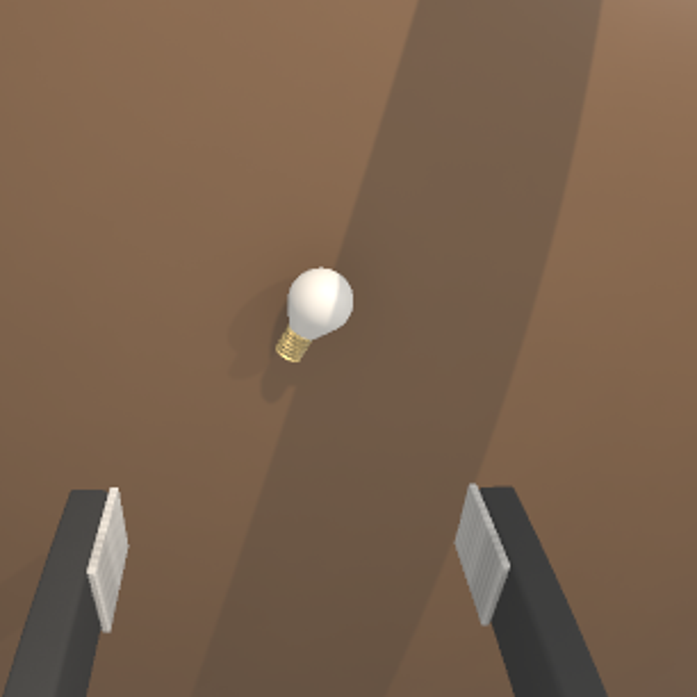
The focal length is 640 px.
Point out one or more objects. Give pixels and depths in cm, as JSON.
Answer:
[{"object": "bulb", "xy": [315, 310], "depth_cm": 24.4}]

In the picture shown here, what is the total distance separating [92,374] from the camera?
273 millimetres

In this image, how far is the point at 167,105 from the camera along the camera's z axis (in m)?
0.227

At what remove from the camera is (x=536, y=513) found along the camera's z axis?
1.101 feet

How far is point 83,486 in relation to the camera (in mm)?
298

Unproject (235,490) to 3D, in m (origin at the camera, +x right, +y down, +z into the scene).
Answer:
(-0.055, 0.070, 0.308)

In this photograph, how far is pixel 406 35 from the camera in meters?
0.226

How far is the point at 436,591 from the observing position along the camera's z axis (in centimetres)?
35.5

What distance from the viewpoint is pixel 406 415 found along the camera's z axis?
29.9 cm

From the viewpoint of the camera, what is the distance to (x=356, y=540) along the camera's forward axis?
33.1 cm
